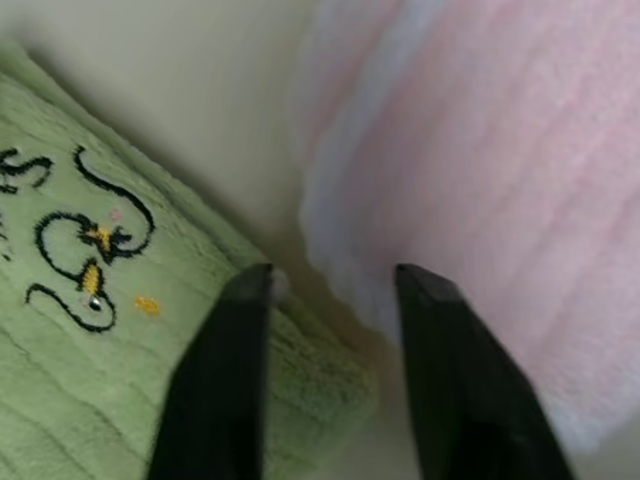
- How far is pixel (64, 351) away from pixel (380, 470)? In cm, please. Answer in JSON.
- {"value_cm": 10.5}
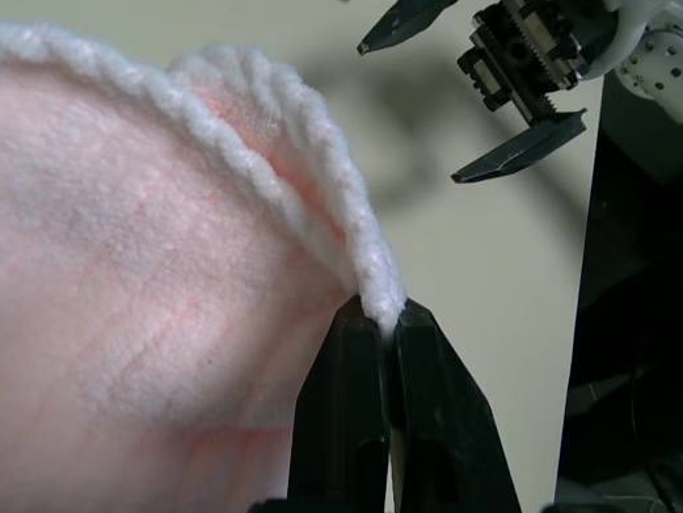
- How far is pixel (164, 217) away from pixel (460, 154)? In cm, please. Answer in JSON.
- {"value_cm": 24.9}
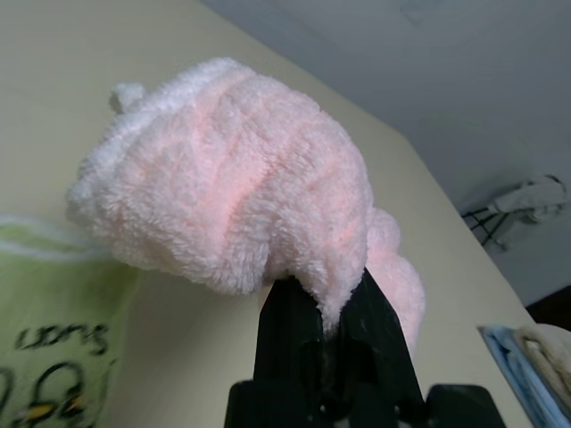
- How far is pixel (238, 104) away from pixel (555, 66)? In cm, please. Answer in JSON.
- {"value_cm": 178.9}
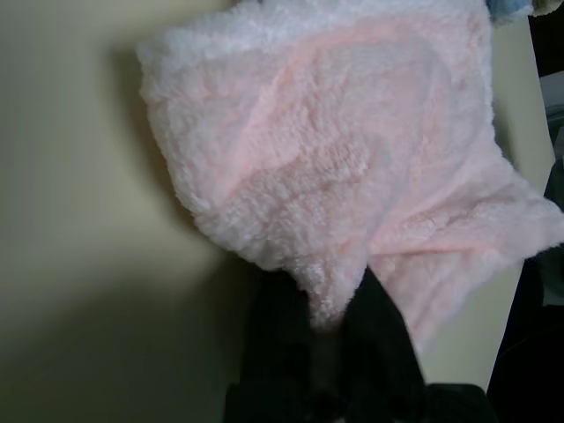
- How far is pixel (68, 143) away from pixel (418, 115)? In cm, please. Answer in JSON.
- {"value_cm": 10.1}
